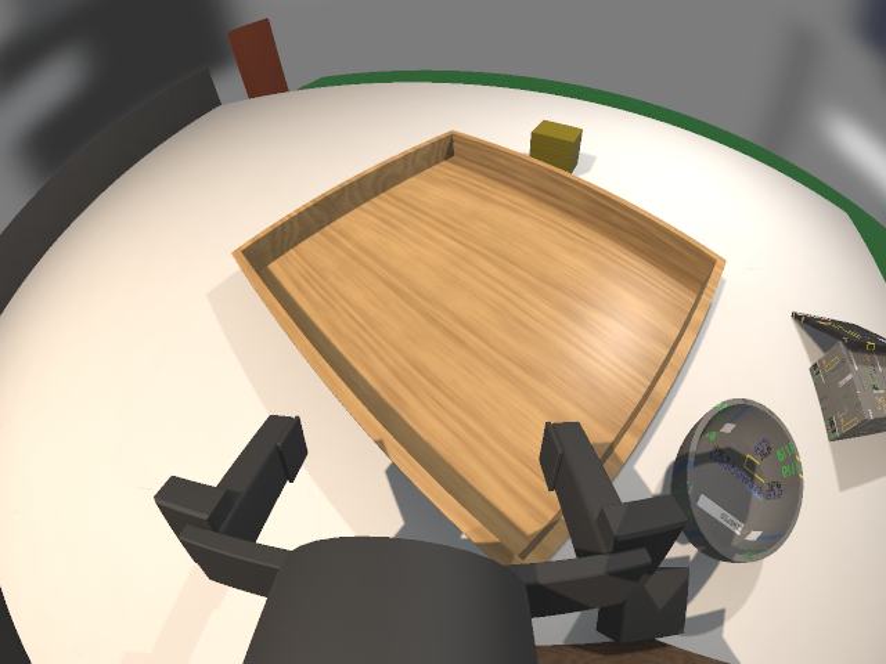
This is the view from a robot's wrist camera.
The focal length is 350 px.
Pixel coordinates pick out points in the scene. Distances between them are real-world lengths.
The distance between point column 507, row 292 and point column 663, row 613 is 218 millimetres.
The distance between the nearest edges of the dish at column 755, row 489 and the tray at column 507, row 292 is 24 millimetres.
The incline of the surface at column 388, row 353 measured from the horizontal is 0°.
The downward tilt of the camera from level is 55°.
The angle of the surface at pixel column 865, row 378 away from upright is 90°.
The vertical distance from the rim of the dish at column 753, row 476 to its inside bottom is 28 millimetres.
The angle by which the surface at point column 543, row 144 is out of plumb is 0°.
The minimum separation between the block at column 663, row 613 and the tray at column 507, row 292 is 34 millimetres.
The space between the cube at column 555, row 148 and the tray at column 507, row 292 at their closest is 28 millimetres.
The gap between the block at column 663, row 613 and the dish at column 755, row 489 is 15 millimetres.
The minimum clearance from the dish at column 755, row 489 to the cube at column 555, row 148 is 272 millimetres.
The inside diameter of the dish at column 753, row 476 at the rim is 85 millimetres.
